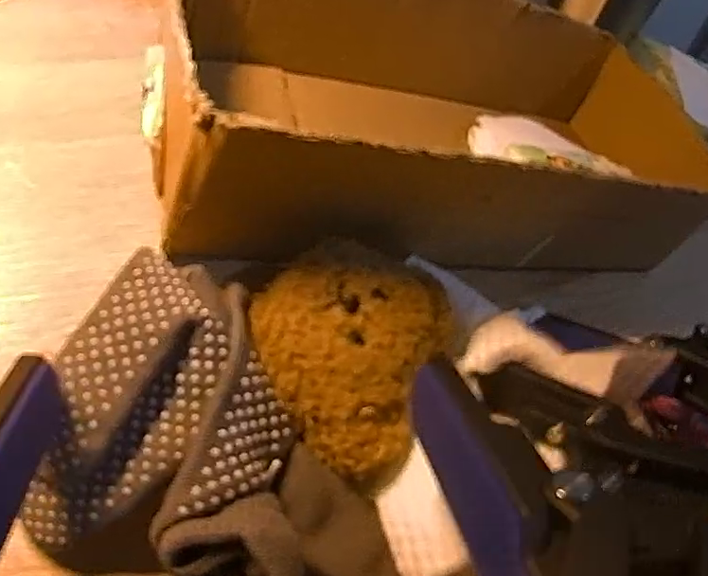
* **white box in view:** no
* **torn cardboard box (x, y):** (424, 212)
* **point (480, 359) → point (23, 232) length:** 0.152 meters
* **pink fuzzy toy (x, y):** not in frame
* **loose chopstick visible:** no
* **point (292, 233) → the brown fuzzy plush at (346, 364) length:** 0.052 meters
